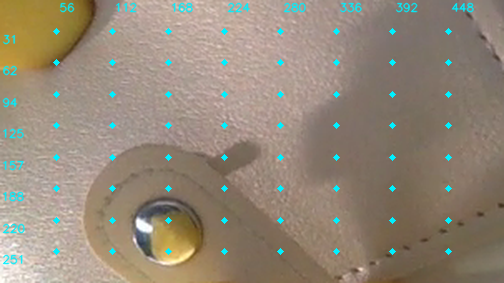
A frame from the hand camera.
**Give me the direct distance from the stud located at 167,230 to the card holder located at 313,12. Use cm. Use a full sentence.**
Taking depth into account, the stud located at 167,230 and the card holder located at 313,12 are 3.9 centimeters apart.

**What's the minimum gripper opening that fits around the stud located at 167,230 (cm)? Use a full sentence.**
To grasp the stud located at 167,230, the gripper must open about 1.1 centimeters.

